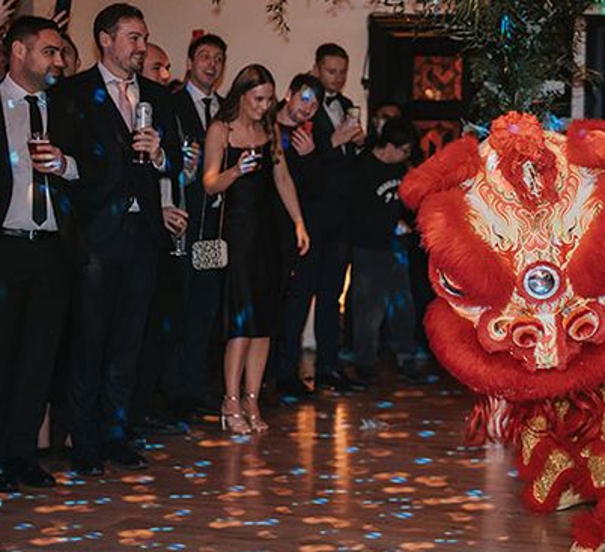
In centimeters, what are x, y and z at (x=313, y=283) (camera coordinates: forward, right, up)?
(833, 6, -4)

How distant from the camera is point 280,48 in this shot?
1007 centimetres

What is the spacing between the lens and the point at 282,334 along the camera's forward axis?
812 centimetres

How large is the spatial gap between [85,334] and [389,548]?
64.1 inches

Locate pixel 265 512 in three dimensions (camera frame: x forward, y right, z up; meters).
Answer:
(5.53, -0.13, -0.85)

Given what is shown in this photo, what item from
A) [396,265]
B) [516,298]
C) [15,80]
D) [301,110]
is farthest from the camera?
[396,265]

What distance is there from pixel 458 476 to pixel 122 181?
179 centimetres

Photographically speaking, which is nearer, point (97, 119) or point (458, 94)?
point (97, 119)

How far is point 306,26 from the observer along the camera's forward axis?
1004cm

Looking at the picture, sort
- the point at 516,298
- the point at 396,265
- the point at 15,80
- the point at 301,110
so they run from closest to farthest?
the point at 516,298 < the point at 15,80 < the point at 301,110 < the point at 396,265

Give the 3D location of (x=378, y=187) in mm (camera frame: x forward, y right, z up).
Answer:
(8674, 432, 505)

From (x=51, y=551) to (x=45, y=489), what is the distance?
875 mm

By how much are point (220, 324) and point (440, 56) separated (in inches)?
117

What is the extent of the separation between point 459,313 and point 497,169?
0.45 m

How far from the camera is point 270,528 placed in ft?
17.4

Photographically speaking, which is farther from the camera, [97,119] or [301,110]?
[301,110]

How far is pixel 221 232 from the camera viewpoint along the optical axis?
6.84 m

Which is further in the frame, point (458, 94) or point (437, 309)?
point (458, 94)

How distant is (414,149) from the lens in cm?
923

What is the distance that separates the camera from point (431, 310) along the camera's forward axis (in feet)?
15.3

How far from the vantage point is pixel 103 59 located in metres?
6.01

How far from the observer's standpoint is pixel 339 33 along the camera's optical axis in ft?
32.8

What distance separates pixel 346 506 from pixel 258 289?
56.5 inches
